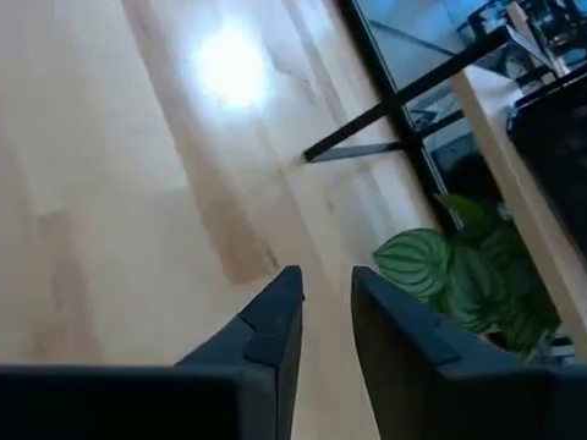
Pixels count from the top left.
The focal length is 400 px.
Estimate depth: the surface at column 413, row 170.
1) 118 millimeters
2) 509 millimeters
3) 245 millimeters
2

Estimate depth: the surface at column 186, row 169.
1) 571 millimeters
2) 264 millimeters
2

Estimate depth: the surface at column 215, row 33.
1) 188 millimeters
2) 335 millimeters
2

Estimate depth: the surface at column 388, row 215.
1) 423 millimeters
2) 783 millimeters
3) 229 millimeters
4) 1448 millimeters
1

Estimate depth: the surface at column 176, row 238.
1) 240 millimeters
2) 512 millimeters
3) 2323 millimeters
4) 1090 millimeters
1

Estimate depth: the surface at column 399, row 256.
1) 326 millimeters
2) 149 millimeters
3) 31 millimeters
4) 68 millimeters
1

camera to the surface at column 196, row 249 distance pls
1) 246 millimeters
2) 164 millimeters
1

